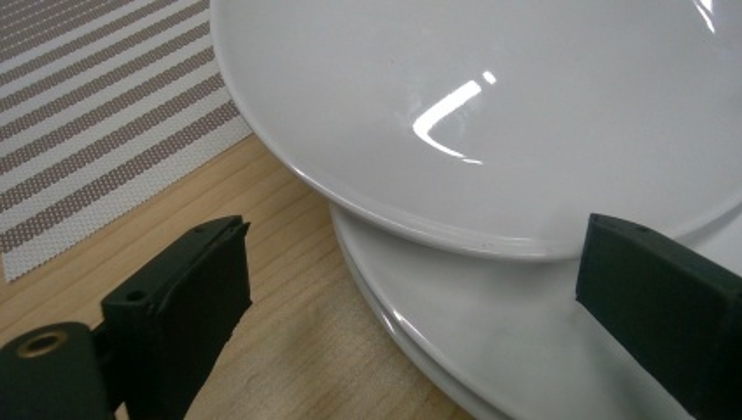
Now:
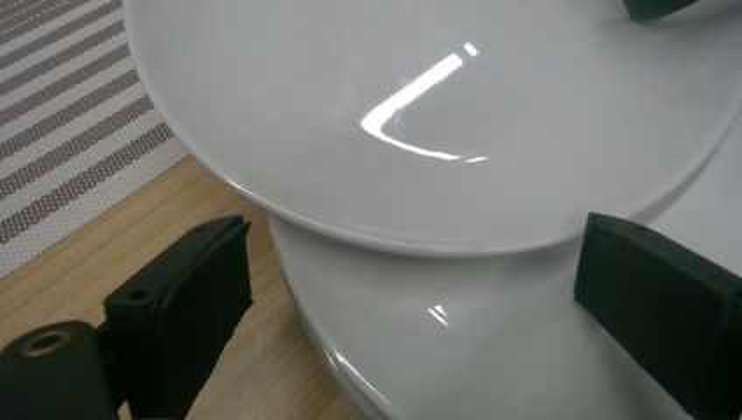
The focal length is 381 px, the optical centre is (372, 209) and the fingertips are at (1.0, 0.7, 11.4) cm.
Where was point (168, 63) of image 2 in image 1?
[245, 47]
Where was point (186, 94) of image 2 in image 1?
[261, 75]
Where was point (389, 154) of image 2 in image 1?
[430, 155]
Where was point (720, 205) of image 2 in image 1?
out of view
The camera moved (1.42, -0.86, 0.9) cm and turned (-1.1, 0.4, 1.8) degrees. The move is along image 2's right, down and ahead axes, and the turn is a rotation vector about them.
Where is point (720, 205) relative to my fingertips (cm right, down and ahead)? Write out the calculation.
In image 1: out of view, so can't triangulate
Depth by eye ≈ 11.2 cm
Right of the camera = (x - centre x) * depth / focal length = (720 - 372) * 11.2 / 381 = 10.2 cm
Down from the camera = (y - centre y) * depth / focal length = (205 - 209) * 11.2 / 381 = -0.1 cm
Offset = (right, down, depth) - fingertips = (10.2, -0.1, 11.2) - (1.0, 0.7, 11.4) = (9.2, -0.8, -0.2) cm
If I closed now, would that point be between the fingertips? no
